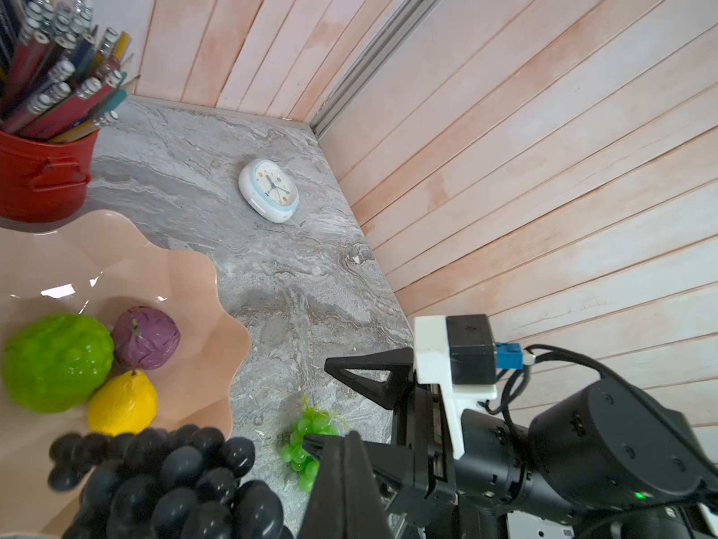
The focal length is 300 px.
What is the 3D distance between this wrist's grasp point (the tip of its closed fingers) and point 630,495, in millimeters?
179

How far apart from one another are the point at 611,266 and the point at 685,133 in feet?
0.678

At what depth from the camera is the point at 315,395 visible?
45.0 cm

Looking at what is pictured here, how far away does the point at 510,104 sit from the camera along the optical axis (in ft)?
1.939

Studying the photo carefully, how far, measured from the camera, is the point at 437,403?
0.232m

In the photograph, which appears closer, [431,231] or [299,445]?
[299,445]

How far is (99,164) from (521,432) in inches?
20.09

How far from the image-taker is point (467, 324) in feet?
0.614

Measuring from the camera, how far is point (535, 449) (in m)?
0.211

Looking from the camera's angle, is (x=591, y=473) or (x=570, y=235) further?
(x=570, y=235)

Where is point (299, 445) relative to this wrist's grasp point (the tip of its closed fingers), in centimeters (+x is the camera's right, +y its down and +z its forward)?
(-6.9, 15.0, 27.2)

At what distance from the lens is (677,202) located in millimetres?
513

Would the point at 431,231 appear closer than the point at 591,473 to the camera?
No

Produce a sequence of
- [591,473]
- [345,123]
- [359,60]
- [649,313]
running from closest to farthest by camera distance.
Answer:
[591,473] < [649,313] < [359,60] < [345,123]

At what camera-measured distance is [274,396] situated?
402mm

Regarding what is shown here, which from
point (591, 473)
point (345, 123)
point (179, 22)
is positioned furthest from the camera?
point (345, 123)

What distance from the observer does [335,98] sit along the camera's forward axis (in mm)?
729

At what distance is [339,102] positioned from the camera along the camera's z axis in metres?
0.729

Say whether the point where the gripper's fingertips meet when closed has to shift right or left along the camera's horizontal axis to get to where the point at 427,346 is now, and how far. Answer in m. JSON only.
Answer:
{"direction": "right", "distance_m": 0.046}

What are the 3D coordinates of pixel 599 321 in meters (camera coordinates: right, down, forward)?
(0.457, 0.094, 0.601)

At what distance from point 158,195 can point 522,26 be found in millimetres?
651

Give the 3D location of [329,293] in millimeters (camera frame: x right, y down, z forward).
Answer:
(-58, 44, 558)

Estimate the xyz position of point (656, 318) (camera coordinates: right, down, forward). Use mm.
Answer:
(521, 81, 560)

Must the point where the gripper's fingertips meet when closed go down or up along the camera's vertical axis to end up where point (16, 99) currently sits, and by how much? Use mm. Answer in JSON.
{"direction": "up", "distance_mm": 171}

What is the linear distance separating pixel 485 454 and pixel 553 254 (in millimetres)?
512

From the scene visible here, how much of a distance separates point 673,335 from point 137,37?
0.941 m

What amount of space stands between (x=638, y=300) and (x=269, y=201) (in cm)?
66.7
